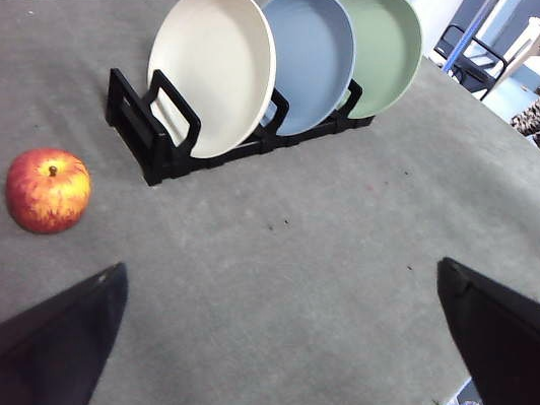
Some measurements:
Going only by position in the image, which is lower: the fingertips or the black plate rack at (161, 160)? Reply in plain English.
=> The fingertips are lower in the image.
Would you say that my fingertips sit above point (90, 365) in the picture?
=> Yes.
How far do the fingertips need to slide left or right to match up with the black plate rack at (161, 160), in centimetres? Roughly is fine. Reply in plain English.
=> Lining my fingers up with the black plate rack at (161, 160) takes a sideways move of 14 centimetres to the left.
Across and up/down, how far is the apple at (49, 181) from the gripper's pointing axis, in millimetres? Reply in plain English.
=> The in-plane displacement from the gripper axis to the apple at (49, 181) amounts to 208 millimetres to the left and 71 millimetres down.
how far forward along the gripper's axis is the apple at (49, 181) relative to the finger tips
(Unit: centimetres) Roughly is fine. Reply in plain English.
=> Projected onto the approach axis, the distance from the fingertips to the apple at (49, 181) comes to 27 centimetres.
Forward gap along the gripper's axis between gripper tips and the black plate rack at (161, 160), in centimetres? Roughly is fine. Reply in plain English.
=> The fingertips would draw level with the black plate rack at (161, 160) after a forward move of 38 centimetres.
